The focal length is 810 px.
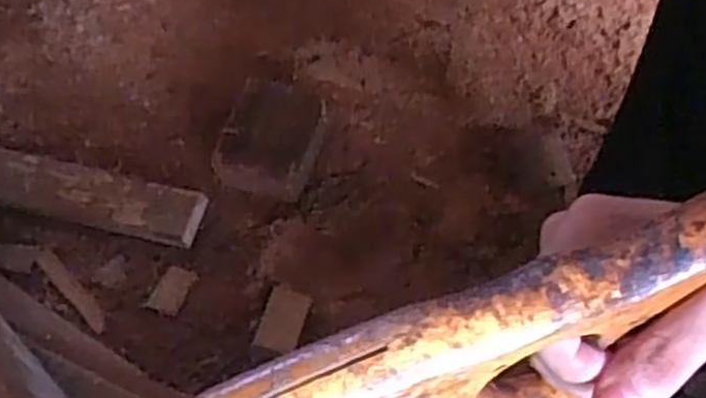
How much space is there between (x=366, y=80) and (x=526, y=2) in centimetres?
22.1

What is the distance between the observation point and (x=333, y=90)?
93.2cm

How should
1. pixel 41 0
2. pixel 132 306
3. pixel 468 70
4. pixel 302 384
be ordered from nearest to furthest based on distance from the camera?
pixel 302 384 < pixel 132 306 < pixel 468 70 < pixel 41 0

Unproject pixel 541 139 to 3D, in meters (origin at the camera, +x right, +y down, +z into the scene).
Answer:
(0.206, -0.066, 0.877)

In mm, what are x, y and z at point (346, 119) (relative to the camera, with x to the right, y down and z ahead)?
(-6, -88, 906)

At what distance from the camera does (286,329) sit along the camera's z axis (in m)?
0.78

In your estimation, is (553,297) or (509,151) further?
(509,151)

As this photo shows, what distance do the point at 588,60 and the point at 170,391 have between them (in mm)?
576

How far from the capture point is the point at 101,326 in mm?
812

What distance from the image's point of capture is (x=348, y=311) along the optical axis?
79.7cm

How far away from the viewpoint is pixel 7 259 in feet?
2.85

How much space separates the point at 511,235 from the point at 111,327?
406mm

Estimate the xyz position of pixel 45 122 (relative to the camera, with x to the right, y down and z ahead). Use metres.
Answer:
(-0.348, -0.087, 0.956)

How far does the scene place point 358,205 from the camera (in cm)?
85.2

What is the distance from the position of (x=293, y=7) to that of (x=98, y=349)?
469 mm

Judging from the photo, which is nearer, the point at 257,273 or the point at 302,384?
the point at 302,384

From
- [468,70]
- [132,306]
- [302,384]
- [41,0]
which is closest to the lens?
[302,384]

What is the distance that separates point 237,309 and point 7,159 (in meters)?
0.31

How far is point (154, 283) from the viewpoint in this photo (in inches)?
32.45

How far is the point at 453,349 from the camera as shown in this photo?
8.66 inches

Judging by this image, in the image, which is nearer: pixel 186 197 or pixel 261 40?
pixel 186 197

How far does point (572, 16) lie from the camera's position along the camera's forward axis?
947mm

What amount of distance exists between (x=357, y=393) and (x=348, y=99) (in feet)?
2.39
